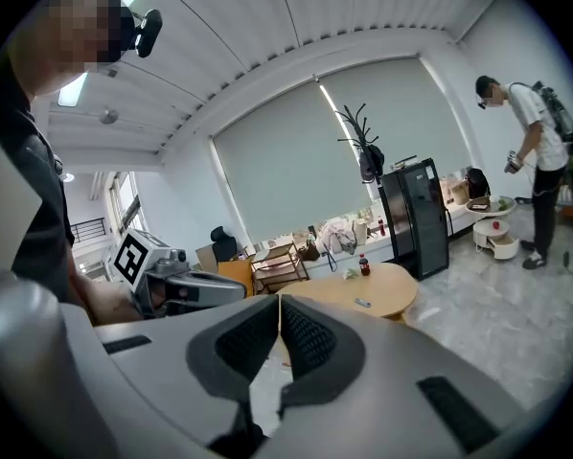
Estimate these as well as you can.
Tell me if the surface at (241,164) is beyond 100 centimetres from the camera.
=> Yes
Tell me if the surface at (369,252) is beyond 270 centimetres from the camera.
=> No
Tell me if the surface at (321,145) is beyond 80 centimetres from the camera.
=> Yes
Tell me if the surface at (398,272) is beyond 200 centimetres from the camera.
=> No
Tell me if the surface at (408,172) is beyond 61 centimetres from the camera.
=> Yes
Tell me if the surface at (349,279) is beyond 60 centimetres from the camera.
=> Yes
